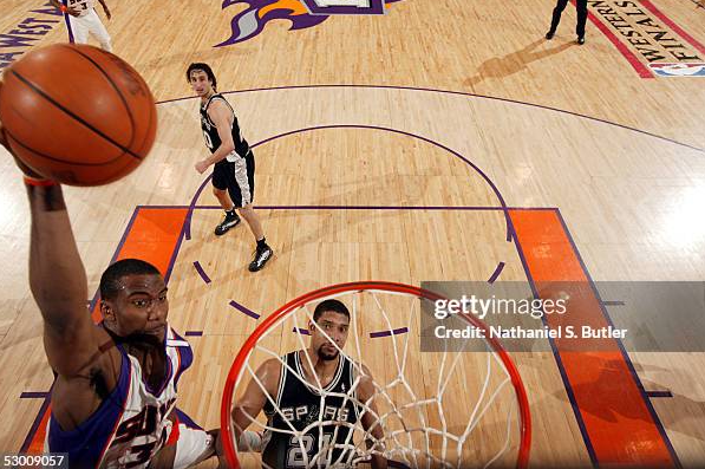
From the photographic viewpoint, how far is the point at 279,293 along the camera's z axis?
13.8 ft

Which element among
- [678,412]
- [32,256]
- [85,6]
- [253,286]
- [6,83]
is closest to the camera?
[32,256]

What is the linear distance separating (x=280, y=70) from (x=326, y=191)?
9.94 feet

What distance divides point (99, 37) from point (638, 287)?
7066 mm

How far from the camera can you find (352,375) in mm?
2926

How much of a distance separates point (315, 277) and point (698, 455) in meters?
2.92

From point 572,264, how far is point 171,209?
148 inches

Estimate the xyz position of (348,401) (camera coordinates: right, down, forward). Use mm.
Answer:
(-20, 919, 2834)

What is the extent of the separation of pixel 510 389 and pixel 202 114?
10.1 ft

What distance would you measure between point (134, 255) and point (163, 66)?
4098mm

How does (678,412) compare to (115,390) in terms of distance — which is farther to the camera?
(678,412)

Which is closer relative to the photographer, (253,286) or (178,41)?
(253,286)

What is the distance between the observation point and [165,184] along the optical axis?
5.33 meters

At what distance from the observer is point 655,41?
26.8 feet

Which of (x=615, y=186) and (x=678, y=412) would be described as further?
(x=615, y=186)

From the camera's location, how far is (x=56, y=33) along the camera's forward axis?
8.43 m

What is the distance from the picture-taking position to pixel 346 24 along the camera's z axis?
8963mm

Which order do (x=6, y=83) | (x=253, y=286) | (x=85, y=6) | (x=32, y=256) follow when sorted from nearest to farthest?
1. (x=32, y=256)
2. (x=6, y=83)
3. (x=253, y=286)
4. (x=85, y=6)

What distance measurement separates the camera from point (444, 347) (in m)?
3.85

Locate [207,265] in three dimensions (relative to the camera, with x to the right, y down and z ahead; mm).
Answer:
(-1261, 267, 4471)

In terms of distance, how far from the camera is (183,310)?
4.08m

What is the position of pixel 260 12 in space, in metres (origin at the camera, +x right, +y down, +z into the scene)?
(-1.64, -3.96, 9.19)

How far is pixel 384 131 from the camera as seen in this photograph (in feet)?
20.2
